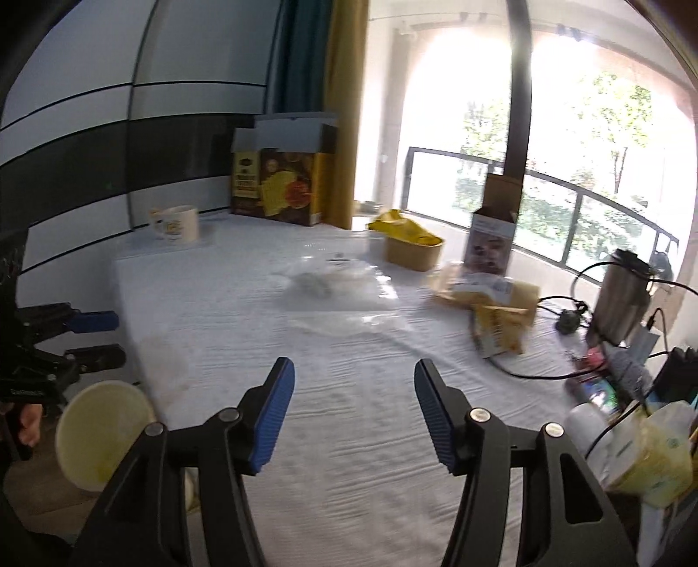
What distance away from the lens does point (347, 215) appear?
31.18 inches

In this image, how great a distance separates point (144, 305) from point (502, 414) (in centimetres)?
49.1

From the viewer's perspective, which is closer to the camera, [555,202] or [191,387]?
[191,387]

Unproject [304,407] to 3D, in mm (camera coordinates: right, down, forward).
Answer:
(-43, 101, 219)

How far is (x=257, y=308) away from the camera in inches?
14.01

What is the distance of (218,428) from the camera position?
0.067 meters

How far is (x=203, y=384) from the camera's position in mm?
222

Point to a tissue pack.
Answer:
(645, 457)

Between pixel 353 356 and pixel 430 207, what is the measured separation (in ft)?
7.714

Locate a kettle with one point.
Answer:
(624,296)

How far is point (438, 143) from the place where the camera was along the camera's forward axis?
2.072 meters

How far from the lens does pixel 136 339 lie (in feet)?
0.836

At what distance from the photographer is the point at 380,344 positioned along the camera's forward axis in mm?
312

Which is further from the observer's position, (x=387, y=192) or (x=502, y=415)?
(x=387, y=192)

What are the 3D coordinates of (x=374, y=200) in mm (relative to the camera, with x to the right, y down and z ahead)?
(199, -884, 2457)

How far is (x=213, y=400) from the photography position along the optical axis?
208 mm

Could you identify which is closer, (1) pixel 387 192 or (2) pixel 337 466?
(2) pixel 337 466

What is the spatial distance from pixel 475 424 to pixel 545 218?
7.481ft

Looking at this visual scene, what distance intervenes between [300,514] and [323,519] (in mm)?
15

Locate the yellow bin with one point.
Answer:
(104, 432)
